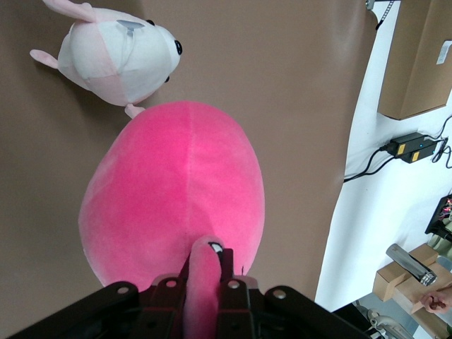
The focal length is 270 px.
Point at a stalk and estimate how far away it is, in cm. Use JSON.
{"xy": [205, 268], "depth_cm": 12.0}
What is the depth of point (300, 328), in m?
0.094
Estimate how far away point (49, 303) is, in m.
0.552
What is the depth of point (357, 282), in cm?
115.0
